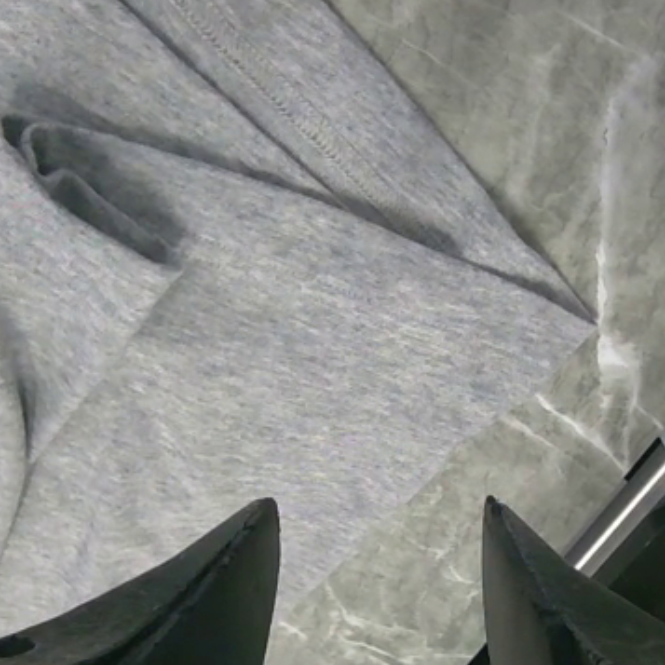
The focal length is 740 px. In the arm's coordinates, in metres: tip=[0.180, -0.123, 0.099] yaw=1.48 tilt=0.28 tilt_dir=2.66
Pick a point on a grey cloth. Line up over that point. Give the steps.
Grey cloth: at (148, 265)
Going straight down, the gripper lands at: (357, 315)
Offset right in the picture ≈ -0.053 m
Offset up in the picture ≈ 0.028 m
Picture right, in the arm's axes = (cos(yaw), sin(yaw)) = (cos(1.48), sin(1.48)) = (0.091, 0.996)
Picture up, in the arm's axes = (-sin(yaw), cos(yaw)) = (-0.996, 0.091)
Move = offset right · picture right + offset up · picture up = -0.053 · (0.091, 0.996) + 0.028 · (-0.996, 0.091) = (-0.033, -0.050) m
Goal = tip + move = (0.180, -0.123) + (-0.033, -0.050) = (0.147, -0.173) m
Distance to move = √((-0.033)² + (-0.050)²) = 0.060 m
Lined up before the move (within 0.02 m)? 0.060 ≥ 0.02, so no
